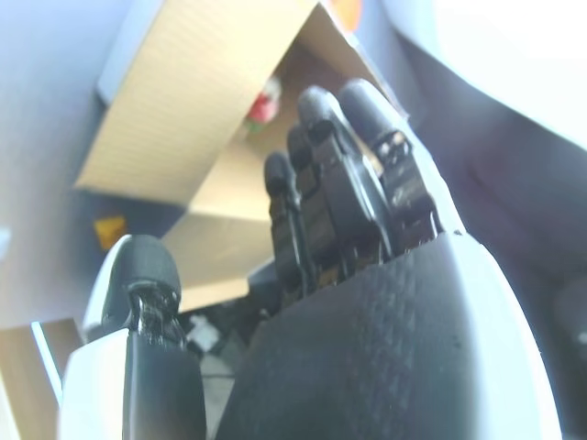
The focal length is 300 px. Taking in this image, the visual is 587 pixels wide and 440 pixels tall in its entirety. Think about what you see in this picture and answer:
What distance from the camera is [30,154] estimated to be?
0.261m

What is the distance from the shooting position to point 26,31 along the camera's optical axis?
20.4cm

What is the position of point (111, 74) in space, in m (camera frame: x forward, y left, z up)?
(0.240, 0.163, 0.128)

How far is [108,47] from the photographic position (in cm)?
24.2

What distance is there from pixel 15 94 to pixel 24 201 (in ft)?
0.357

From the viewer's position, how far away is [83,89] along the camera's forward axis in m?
0.252

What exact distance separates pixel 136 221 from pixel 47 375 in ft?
1.405

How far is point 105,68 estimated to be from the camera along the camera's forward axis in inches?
9.72

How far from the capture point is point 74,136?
0.897 feet

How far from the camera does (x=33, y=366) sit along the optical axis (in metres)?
0.554

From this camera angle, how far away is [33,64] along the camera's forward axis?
0.219 metres

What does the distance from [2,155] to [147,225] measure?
17.9 centimetres

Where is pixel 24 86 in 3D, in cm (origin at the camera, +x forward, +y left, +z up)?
(22.5, 22.2, 11.3)

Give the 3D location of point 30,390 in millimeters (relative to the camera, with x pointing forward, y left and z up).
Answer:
(524, 508, -280)

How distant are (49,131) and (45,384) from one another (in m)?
0.541

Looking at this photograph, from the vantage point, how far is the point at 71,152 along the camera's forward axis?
28.3 cm

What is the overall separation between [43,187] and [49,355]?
49.3 centimetres
